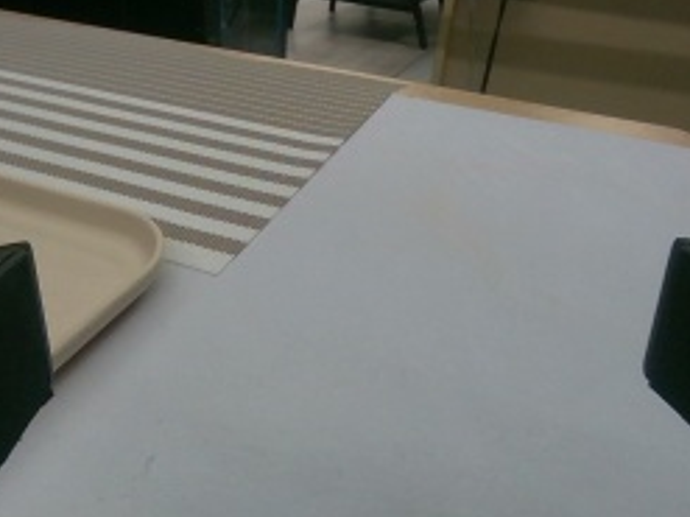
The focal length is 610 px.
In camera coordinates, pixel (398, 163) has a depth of 0.340 meters.
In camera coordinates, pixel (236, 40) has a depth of 1.862 meters.
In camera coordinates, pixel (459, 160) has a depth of 0.348 meters.
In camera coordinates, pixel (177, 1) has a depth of 1.496 meters.
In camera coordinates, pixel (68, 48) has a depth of 0.478 meters.
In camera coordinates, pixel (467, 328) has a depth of 0.224 meters.
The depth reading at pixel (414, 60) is 3.171 meters.
